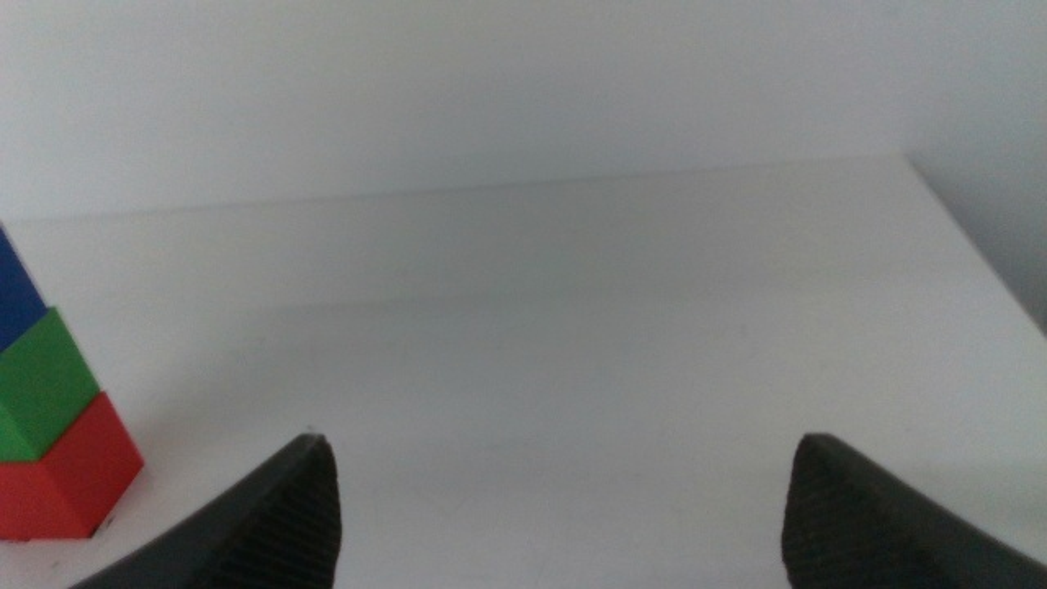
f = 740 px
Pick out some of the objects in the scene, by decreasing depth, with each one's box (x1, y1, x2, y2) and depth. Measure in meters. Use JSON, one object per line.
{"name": "red cube", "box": [0, 393, 144, 540], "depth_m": 0.341}
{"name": "green cube", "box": [0, 308, 100, 461], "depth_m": 0.339}
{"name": "blue cube", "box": [0, 226, 47, 350], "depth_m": 0.327}

